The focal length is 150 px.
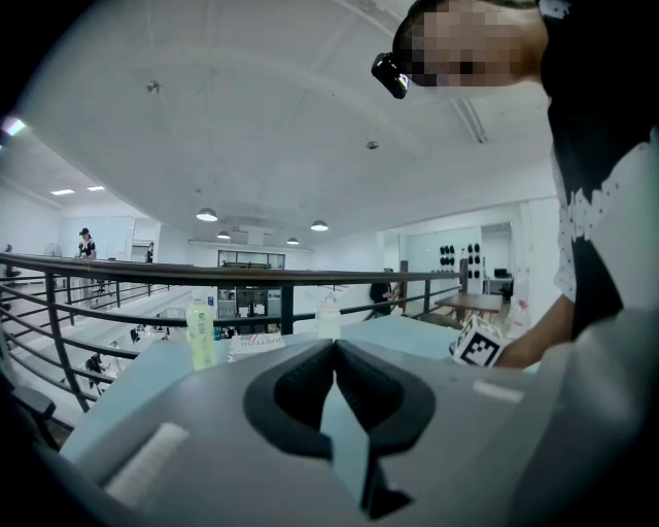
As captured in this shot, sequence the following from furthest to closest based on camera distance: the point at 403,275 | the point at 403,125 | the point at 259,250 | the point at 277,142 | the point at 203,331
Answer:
1. the point at 259,250
2. the point at 277,142
3. the point at 403,125
4. the point at 403,275
5. the point at 203,331

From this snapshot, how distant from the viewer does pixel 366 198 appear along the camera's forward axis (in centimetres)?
445.7

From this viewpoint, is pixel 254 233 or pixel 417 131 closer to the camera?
pixel 417 131

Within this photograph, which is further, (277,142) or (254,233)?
(254,233)

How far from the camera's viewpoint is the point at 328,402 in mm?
266

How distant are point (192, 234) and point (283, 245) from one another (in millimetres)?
4305

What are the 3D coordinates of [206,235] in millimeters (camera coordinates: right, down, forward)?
(-5739, -1261, 5778)

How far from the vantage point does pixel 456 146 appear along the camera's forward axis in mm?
2258

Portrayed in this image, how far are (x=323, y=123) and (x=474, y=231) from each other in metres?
4.785

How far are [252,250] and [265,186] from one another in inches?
138.87

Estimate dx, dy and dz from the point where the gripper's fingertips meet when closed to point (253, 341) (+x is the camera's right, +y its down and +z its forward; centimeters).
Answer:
(-27.3, 20.4, 33.8)

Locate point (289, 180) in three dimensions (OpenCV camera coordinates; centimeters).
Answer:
(-127.2, -236.8, 405.2)

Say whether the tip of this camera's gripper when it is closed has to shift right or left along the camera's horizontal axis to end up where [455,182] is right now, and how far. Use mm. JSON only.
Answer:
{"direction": "right", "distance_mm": 2409}

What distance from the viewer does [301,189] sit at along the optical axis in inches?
179.17

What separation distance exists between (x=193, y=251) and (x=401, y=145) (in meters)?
8.505

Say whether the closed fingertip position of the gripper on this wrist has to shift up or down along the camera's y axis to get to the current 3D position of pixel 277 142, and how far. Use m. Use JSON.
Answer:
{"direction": "up", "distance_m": 2.591}

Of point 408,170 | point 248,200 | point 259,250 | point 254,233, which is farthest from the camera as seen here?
point 259,250

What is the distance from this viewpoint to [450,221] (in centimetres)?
379.1

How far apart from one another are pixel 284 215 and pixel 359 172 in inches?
145.24

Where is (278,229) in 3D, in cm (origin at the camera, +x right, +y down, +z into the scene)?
(-247.8, -152.3, 659.4)

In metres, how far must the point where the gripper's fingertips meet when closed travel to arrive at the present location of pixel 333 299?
0.417

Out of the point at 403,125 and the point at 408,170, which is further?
the point at 408,170

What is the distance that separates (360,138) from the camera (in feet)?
8.534

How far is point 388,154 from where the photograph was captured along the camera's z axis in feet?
9.834

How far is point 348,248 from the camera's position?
5.648 meters

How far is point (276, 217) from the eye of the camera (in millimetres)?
6295

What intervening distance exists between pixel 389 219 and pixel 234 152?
13.465 feet
